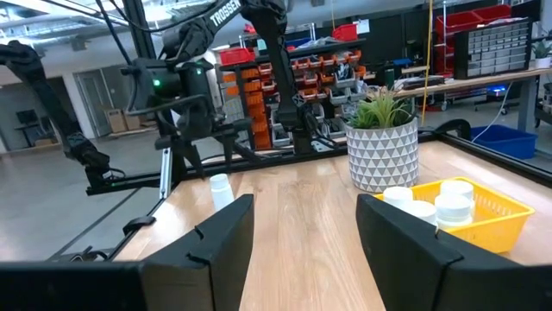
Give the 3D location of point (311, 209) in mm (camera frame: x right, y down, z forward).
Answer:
(60, 96, 511)

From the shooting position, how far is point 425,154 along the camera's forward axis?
677mm

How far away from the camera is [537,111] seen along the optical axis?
308.0 cm

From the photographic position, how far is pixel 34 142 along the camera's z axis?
4.942 meters

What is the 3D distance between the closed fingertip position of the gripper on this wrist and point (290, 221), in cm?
38.7

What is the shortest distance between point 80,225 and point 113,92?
3.184m

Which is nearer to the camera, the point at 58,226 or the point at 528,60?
the point at 528,60

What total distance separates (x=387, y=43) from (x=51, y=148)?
6.285 meters

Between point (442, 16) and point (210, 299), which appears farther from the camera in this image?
point (442, 16)

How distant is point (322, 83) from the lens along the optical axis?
7.052ft

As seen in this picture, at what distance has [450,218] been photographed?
0.328 m

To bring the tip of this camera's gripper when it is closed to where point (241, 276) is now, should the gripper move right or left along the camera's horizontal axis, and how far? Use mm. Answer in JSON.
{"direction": "left", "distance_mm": 22}

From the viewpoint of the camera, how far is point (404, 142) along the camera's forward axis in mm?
496

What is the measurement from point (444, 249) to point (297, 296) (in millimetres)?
295

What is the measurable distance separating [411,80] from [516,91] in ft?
6.034

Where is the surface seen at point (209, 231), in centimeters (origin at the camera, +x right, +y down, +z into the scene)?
(-1.8, 1.9, 7.2)

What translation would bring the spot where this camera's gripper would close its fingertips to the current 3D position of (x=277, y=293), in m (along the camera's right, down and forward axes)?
(-0.013, 0.144, 0.222)

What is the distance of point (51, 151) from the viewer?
5208mm

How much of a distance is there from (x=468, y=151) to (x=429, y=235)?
0.709m

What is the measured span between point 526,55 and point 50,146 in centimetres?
704.3

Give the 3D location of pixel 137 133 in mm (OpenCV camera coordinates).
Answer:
(-2598, -428, 5088)

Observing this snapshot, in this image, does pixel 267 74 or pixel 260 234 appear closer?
pixel 260 234

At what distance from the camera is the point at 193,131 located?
1.536 feet

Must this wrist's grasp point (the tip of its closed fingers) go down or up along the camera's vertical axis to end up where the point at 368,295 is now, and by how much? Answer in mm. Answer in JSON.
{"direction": "down", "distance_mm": 134}

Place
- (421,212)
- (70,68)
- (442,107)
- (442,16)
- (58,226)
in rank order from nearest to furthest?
(421,212), (58,226), (442,107), (442,16), (70,68)

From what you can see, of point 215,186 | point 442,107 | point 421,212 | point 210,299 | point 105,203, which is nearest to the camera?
point 210,299

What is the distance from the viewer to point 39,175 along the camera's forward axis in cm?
446.3
